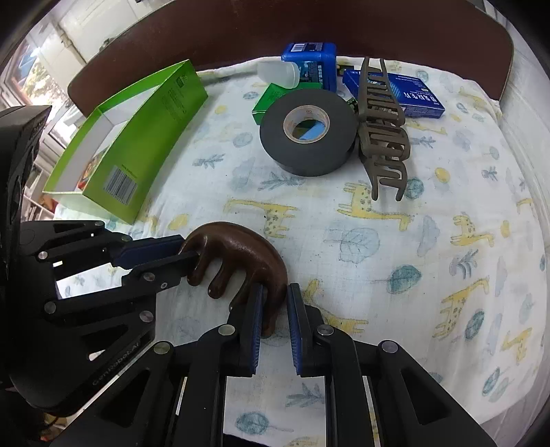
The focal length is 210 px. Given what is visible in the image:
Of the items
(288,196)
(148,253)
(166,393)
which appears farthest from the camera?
(288,196)

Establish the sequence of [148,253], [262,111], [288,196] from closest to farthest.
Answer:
[148,253] → [288,196] → [262,111]

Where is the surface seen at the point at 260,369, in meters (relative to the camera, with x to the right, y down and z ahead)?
(-0.008, 0.083, 0.112)

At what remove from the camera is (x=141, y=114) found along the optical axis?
0.153 m

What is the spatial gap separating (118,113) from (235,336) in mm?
452

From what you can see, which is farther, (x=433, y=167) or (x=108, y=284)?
(x=108, y=284)

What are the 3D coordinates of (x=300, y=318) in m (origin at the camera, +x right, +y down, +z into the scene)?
(0.012, 0.036, 0.086)

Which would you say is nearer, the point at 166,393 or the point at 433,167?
the point at 166,393

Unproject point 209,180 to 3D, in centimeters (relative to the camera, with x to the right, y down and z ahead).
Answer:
(-5.7, -4.8, 17.6)

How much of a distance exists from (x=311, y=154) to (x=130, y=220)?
0.582 feet

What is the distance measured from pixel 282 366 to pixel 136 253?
11.5 cm

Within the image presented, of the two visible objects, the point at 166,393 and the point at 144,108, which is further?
the point at 144,108

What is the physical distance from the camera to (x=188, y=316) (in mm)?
133

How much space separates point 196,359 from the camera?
0.198 ft

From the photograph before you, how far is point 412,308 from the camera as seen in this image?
0.345 ft

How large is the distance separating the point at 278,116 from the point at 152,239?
0.433 ft

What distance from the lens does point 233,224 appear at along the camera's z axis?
5.51 inches

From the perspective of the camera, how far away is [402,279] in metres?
0.114

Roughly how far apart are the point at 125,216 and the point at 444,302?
0.272m

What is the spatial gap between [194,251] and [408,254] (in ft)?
0.477

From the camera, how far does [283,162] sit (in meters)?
0.146

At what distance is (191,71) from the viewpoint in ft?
0.635

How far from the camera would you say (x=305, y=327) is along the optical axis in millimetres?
81
